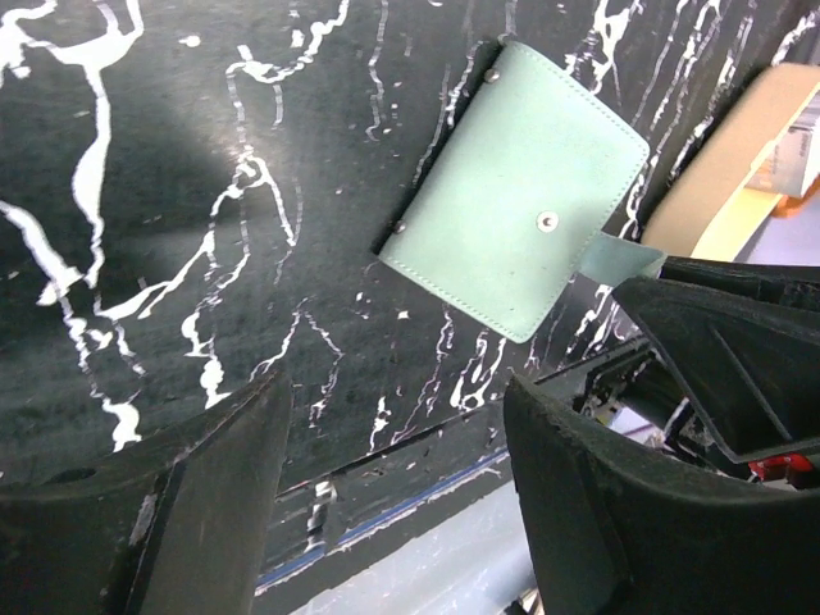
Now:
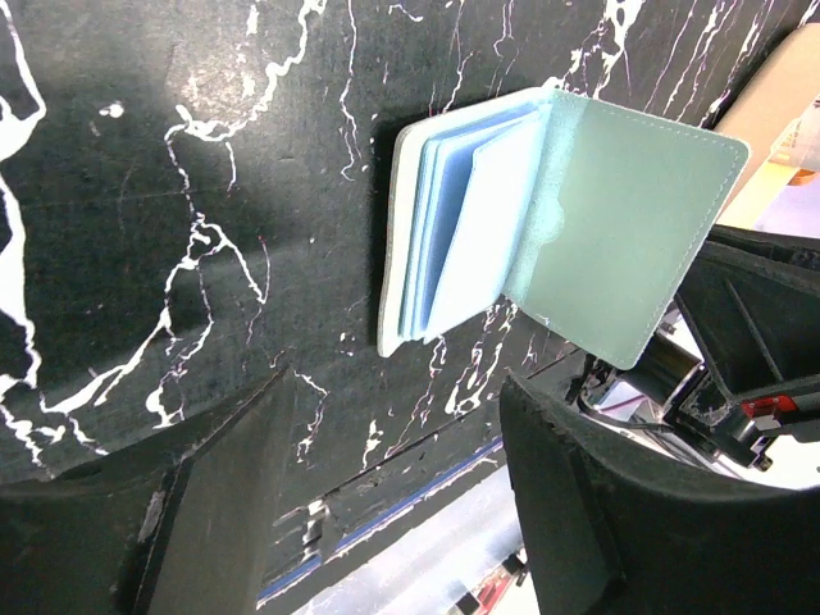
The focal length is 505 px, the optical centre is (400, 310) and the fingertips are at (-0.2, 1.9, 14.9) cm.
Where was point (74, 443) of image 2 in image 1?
[116, 355]
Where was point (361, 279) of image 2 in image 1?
[379, 240]
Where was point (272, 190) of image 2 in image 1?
[308, 136]
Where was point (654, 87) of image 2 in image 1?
[640, 102]
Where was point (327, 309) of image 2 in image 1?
[347, 264]
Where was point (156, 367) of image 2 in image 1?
[196, 290]
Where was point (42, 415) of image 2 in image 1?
[94, 318]
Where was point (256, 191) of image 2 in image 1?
[296, 134]
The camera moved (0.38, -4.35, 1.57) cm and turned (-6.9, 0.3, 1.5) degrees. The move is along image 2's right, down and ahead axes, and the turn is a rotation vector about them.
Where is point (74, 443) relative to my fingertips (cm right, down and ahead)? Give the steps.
Same point in image 1: (116, 355)
Lens distortion: small
Without the rotation = (116, 355) rotated by (6.9, -0.3, -1.5) degrees = (114, 302)
Shift in y = 302 - 443 = -141 px
Pixels from centre = 302 - 310 = -8 px
Depth = (focal length * move down - pixels from centre * move ahead) / shift = (505 * (-4.35) - (-8) * 1.57) / (-141) = (-2196.75 - (-12.56)) / (-141) = -2184.19 / (-141) = 15.5 cm
Right of the camera: about -10.2 cm
Down from the camera: about 4.2 cm
From the fingertips = (right, down, depth) - fingertips = (-10.2, 4.2, 15.5) - (-0.2, 1.9, 14.9) = (-10.0, 2.3, 0.6) cm
If I closed now, would that point be between the fingertips? no
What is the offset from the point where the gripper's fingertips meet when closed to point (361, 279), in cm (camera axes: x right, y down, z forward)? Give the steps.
Same point in image 1: (379, 240)
Lens distortion: small
Without the rotation = (379, 240) rotated by (6.9, -0.3, -1.5) degrees = (373, 177)
Shift in y = 177 - 279 = -102 px
Pixels from centre = 177 - 310 = -133 px
Depth = (focal length * move down - pixels from centre * move ahead) / shift = (505 * (-4.35) - (-133) * 1.57) / (-102) = (-2196.75 - (-208.81)) / (-102) = -1987.94 / (-102) = 19.5 cm
Right of the camera = (x - centre x) * depth / focal length = (361 - 400) * 19.5 / 505 = -1.5 cm
Down from the camera = (y - centre y) * depth / focal length = (279 - 310) * 19.5 / 505 = -1.2 cm
From the fingertips = (right, down, depth) - fingertips = (-1.5, -1.2, 19.5) - (-0.2, 1.9, 14.9) = (-1.3, -3.1, 4.6) cm
If I closed now, would that point be between the fingertips? no
